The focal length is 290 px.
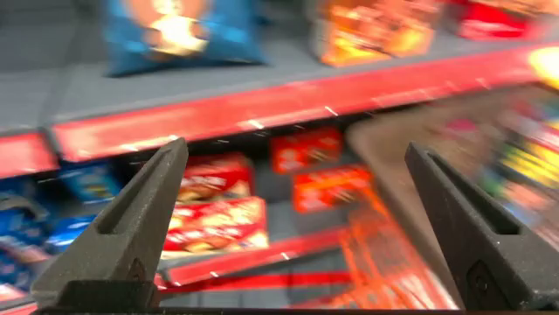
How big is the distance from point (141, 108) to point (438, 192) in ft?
0.997

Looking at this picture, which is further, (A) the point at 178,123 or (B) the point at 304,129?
(B) the point at 304,129

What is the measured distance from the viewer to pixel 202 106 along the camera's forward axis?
32.1cm

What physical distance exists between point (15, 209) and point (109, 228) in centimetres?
64.0

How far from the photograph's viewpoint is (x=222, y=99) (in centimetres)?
32.3

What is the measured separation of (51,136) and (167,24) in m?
0.170

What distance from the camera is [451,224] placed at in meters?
0.092

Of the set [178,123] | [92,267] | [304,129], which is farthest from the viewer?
[304,129]

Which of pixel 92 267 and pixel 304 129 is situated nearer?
pixel 92 267

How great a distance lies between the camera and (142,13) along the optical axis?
11.53 inches

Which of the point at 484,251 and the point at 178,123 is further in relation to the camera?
the point at 178,123

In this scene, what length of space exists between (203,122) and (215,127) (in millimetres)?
15

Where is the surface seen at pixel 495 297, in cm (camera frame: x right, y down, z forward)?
(5.6, 3.6, 7.3)

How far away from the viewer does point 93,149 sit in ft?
1.015

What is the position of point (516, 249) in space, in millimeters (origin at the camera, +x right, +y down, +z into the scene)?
(60, 23, 71)

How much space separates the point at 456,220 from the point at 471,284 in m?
0.018

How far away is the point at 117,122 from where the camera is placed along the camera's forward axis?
0.307m

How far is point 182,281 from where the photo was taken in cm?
64.1

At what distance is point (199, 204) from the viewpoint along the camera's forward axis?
0.576 m

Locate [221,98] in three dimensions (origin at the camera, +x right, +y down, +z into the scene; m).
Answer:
(-0.064, -0.066, 0.323)

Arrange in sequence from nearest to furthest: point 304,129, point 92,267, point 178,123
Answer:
point 92,267 < point 178,123 < point 304,129

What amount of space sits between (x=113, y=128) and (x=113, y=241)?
0.277 meters

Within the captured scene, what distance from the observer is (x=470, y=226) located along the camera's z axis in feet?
0.270
